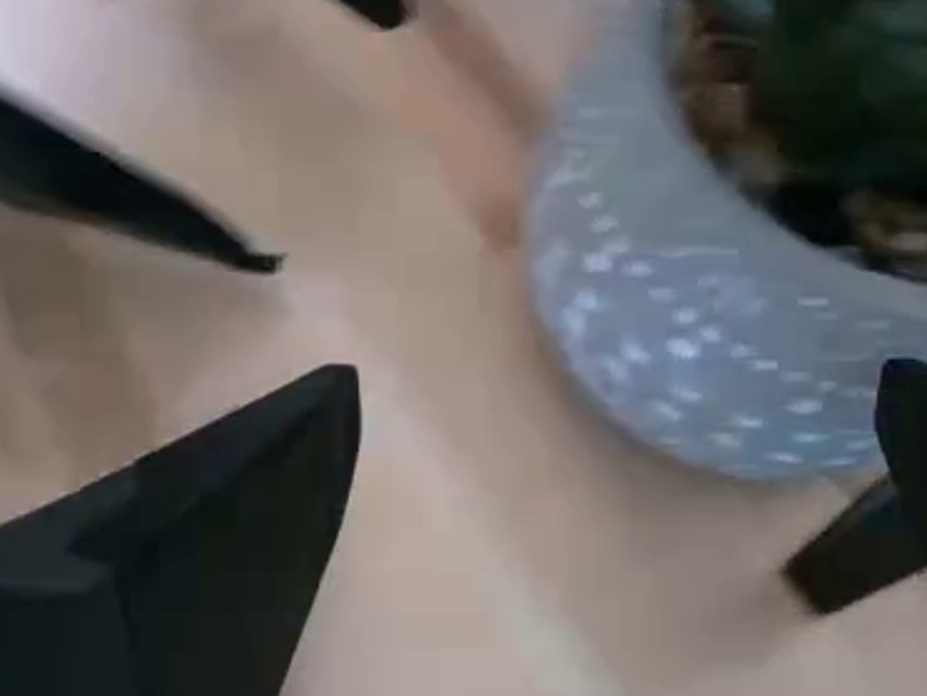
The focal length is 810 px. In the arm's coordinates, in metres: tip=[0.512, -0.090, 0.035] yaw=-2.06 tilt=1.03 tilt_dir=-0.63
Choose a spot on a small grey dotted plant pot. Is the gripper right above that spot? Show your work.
Small grey dotted plant pot: at (726, 333)
Where the gripper would land: (552, 522)
Gap right in the picture ≈ 0.015 m
Gap up in the picture ≈ 0.012 m
Picture right, in the arm's axes = (cos(yaw), sin(yaw)) = (cos(-2.06), sin(-2.06)) = (-0.470, -0.883)
Picture up, in the arm's axes = (-sin(yaw), cos(yaw)) = (0.883, -0.470)
Move = gap right · picture right + gap up · picture up = 0.015 · (-0.470, -0.883) + 0.012 · (0.883, -0.470) = (0.004, -0.019) m
Goal = tip + move = (0.512, -0.090) + (0.004, -0.019) = (0.516, -0.109) m
Distance to move = √(0.004² + (-0.019)²) = 0.019 m
Lined up (within 0.02 m)? 0.019 < 0.02, so yes
